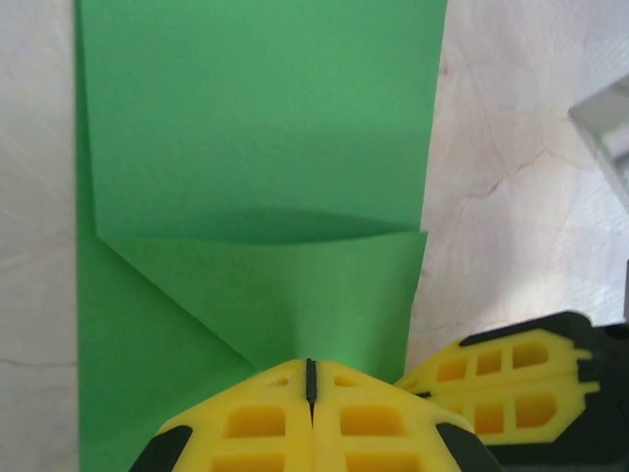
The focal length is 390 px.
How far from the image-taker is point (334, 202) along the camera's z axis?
0.354 ft

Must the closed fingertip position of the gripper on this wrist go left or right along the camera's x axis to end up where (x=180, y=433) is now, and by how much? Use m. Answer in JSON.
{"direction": "left", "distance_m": 0.021}

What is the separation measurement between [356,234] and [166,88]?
0.208 feet

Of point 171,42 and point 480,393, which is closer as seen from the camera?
point 171,42

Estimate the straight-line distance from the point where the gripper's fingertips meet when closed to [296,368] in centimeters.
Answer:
1.1

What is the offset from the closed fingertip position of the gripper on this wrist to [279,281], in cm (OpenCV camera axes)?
(-0.8, -2.4, 0.7)

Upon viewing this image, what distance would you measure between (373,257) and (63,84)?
0.09 m

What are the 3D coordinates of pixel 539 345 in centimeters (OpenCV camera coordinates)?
(6.7, 3.1, 11.1)

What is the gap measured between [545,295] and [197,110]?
20.0 cm

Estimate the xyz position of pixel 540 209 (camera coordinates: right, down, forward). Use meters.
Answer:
(0.111, -0.013, 0.183)

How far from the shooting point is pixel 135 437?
0.276 feet

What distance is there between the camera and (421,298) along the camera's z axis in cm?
13.8

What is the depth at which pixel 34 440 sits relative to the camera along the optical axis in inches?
2.87

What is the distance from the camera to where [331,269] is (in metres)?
0.11

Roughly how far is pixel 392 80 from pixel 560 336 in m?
0.09

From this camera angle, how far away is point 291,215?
0.10 m

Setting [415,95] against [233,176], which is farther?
[415,95]

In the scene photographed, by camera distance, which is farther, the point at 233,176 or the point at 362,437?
the point at 233,176

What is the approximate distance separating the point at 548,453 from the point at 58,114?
119 millimetres

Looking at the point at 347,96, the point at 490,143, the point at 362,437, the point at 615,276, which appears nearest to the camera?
the point at 362,437

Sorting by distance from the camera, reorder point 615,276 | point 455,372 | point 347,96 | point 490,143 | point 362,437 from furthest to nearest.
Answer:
point 615,276 > point 490,143 > point 455,372 > point 347,96 > point 362,437

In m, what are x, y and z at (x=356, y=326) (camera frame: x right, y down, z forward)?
(0.015, 0.027, 0.118)

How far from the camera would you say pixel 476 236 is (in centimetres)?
15.4

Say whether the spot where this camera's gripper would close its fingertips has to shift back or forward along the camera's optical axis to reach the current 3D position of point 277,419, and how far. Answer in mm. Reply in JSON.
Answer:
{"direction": "back", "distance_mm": 22}

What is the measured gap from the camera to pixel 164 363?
0.281 feet

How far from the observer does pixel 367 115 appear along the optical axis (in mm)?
110

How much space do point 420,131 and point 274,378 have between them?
89 millimetres
